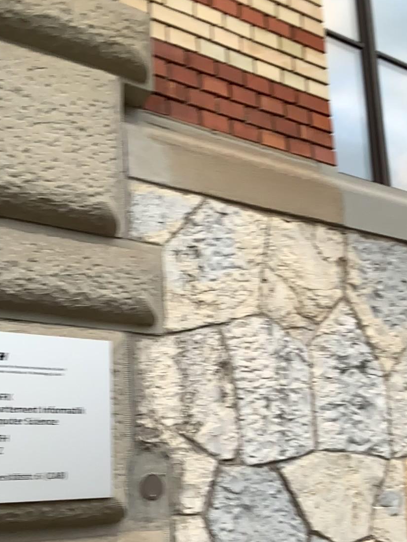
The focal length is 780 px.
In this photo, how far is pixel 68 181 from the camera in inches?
84.7

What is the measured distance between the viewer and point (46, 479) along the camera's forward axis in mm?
1863

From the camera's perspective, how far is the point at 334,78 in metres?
3.37

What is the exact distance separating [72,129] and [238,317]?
0.75m

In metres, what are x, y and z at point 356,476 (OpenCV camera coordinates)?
(0.51, 0.69, 2.55)

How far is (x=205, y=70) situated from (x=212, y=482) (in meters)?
1.45

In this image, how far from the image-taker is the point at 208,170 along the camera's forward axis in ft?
8.34

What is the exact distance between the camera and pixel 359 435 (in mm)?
2609

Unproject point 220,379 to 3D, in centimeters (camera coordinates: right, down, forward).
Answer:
(5, 33, 235)

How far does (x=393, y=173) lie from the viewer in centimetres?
393

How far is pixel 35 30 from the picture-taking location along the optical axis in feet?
7.39

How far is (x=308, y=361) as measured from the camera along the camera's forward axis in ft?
8.43

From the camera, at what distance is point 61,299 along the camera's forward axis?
2.07 m

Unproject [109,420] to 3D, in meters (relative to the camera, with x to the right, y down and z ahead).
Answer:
(-0.24, 0.38, 2.01)

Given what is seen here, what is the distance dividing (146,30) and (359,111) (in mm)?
1419
